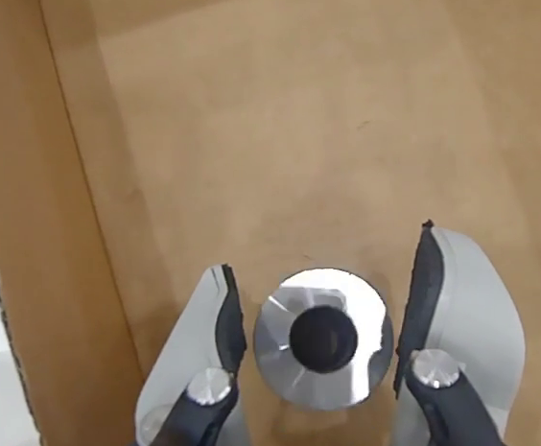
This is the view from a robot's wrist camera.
**Question:** I want the one farther from the camera, the spot at pixel (447, 399) or the spot at pixel (229, 146).
**Answer:** The spot at pixel (229, 146)

**Question:** closer to camera: the spot at pixel (17, 354) or the spot at pixel (136, 231)?
**Answer:** The spot at pixel (17, 354)

**Question:** At what distance from the camera does the spot at pixel (2, 398) appear?
**Answer:** 18.2 cm

**Question:** Depth of the spot at pixel (25, 339) from the viewer?
**Answer:** 11.9 cm

**Question:** Compute the norm of the vector from the spot at pixel (17, 354) to the spot at pixel (447, 399).
**Answer:** 9.9 cm

